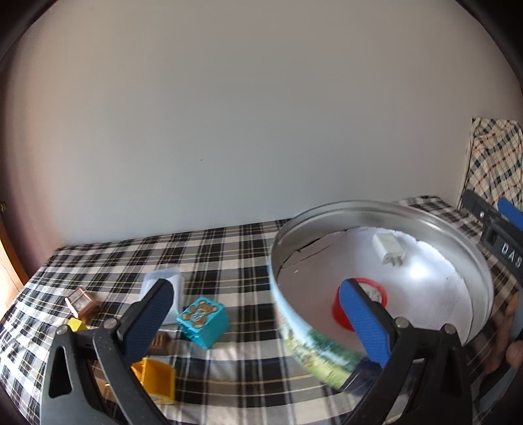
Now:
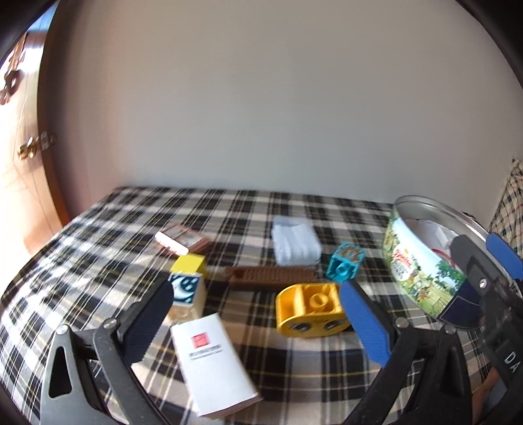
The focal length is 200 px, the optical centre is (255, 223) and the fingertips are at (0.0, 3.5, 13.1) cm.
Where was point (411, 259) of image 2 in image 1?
[283, 317]
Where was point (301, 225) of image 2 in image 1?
[177, 275]
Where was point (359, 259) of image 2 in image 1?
[207, 320]
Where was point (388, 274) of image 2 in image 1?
[272, 327]
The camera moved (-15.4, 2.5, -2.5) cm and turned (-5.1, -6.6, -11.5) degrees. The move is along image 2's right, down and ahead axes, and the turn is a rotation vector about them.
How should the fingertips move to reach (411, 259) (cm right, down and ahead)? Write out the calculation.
In image 1: (283, 317)
Lens distortion: too large to triangulate
Depth by eye ≈ 17.6 cm
Right of the camera ≈ 17.9 cm
Down from the camera ≈ 4.1 cm
From the fingertips = (right, down, depth) − fingertips = (17.9, 4.1, 17.6) − (0.0, 3.5, 13.1) = (17.9, 0.6, 4.5) cm
Would the fingertips close on that exact spot? no
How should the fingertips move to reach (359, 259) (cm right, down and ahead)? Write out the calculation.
In image 1: (207, 320)
Lens distortion: too large to triangulate
Depth by eye ≈ 19.6 cm
Right of the camera ≈ 11.4 cm
Down from the camera ≈ 3.9 cm
From the fingertips = (right, down, depth) − fingertips = (11.4, 3.9, 19.6) − (0.0, 3.5, 13.1) = (11.4, 0.4, 6.5) cm
Would the fingertips close on that exact spot? no
